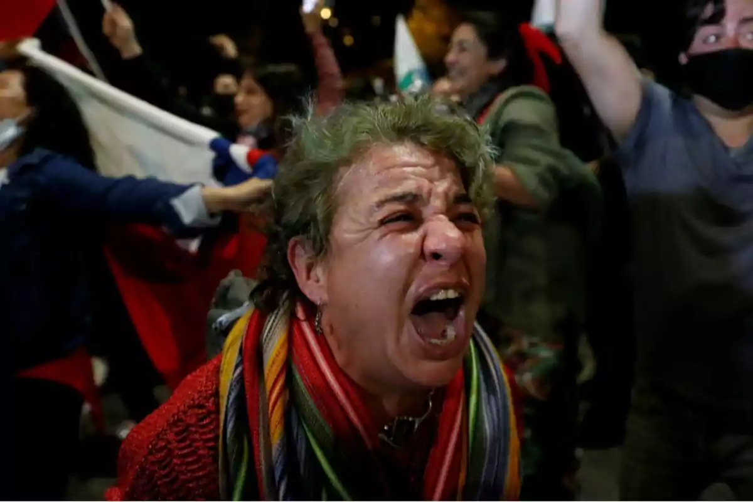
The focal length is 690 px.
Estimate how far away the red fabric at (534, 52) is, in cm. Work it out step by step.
Edge pixels: (530, 23), (548, 93)
True size ~ 14.5 cm
Size in the image = sqrt((548 - 530)**2 + (93 - 23)**2) = 72 px
Distance from the camera = focal length * true size / size in the image = 690 * 14.5 / 72 = 139.0 cm
